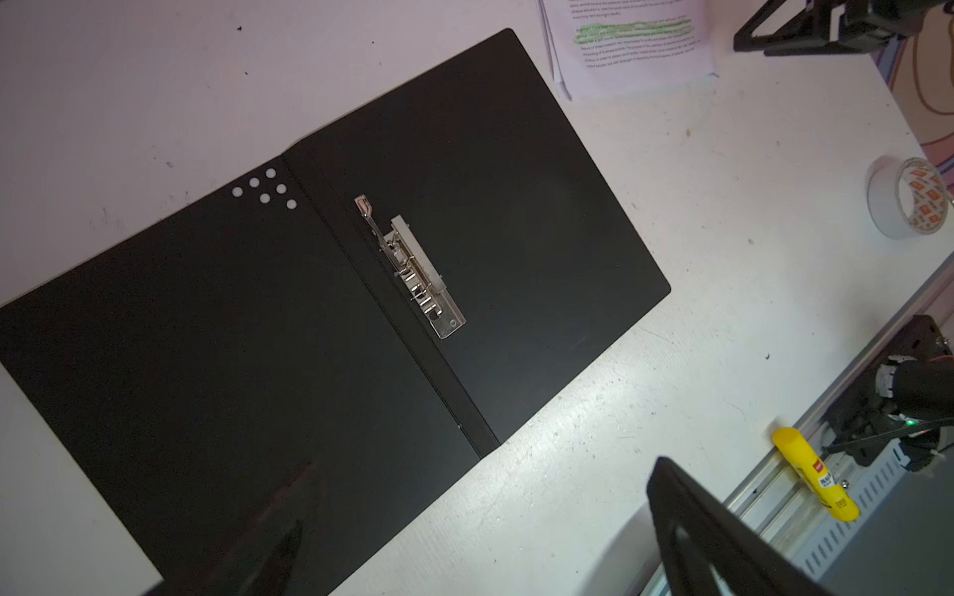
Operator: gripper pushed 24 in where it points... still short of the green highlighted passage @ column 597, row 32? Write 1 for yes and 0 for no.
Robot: 0
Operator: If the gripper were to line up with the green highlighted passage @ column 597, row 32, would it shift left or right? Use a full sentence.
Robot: Aligning the TCP with the green highlighted passage @ column 597, row 32 requires a shift to the right.
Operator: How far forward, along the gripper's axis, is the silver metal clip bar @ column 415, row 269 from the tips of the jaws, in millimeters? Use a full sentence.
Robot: The approach depth from the fingertips to the silver metal clip bar @ column 415, row 269 is about 216 mm.
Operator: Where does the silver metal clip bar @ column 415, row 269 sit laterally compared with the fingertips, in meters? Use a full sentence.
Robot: To line the gripper up with the silver metal clip bar @ column 415, row 269, it needs to move 0.053 m left.
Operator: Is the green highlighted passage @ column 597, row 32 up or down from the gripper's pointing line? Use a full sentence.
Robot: For pointing at the green highlighted passage @ column 597, row 32, the required vertical shift in the gripper's own frame is up.
